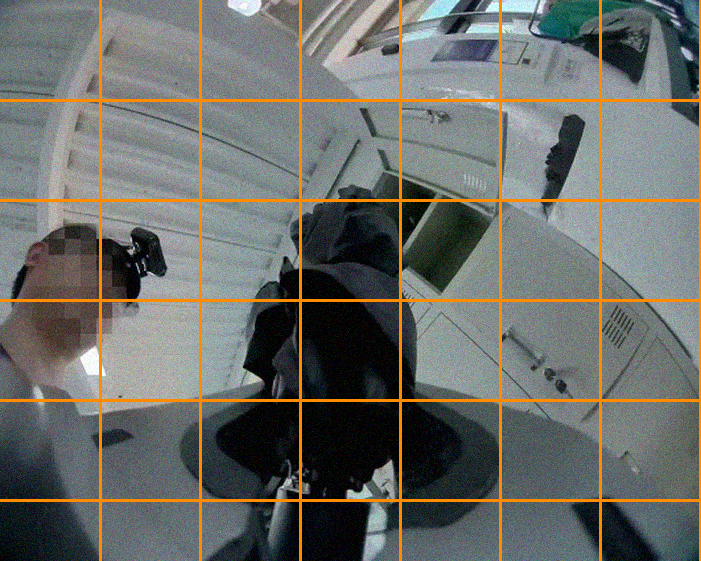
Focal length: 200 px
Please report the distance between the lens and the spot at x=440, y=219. From the viewpoint of this photo, the spot at x=440, y=219 is 25.7 inches away.
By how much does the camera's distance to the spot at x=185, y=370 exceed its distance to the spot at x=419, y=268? The spot at x=185, y=370 is more remote from the camera than the spot at x=419, y=268 by 43.3 inches.
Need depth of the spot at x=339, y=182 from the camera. From where the picture was taken, the spot at x=339, y=182 is about 61.3 inches away.
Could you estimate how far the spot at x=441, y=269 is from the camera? The camera sees the spot at x=441, y=269 at a depth of 34.9 inches.
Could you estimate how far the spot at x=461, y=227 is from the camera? In this image, the depth of the spot at x=461, y=227 is roughly 31.1 inches.
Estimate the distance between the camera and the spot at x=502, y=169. From the lens, the spot at x=502, y=169 is about 12.6 inches away.
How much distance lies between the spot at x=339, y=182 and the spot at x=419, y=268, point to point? The real-world distance between the spot at x=339, y=182 and the spot at x=419, y=268 is approximately 45.3 inches.
